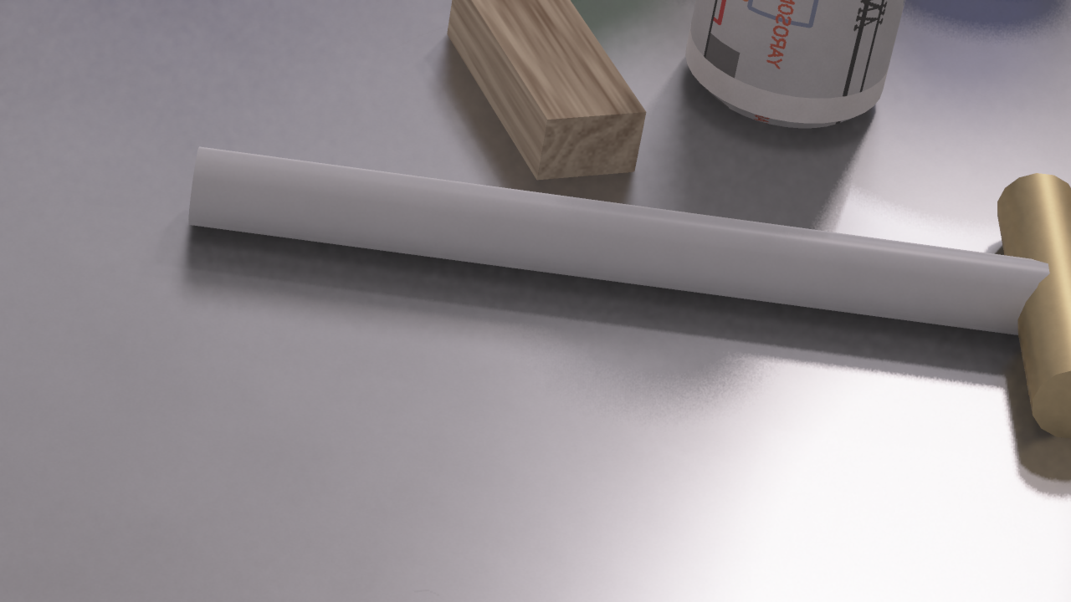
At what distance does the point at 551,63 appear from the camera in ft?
3.448

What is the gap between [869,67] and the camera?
107.7cm

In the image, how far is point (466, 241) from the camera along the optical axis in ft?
3.200

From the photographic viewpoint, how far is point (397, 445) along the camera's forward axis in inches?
35.84

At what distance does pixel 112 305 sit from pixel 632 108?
19.6 centimetres

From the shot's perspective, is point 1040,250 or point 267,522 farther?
point 1040,250

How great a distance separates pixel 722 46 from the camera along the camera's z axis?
1.075 metres

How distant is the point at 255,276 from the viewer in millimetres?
968

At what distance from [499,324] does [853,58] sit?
0.598ft

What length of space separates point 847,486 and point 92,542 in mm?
227

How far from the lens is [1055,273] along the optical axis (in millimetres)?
988

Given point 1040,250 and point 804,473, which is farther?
point 1040,250

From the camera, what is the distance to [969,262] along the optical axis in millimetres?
987

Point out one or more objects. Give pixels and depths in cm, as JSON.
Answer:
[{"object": "hammer", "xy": [681, 249], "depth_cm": 97.8}]

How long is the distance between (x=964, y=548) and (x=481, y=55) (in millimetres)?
270

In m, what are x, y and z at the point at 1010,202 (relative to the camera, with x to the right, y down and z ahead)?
(0.158, -0.033, 1.031)

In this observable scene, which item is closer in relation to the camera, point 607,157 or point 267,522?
point 267,522

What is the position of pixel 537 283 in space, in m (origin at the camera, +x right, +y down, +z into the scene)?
(0.001, -0.005, 0.987)
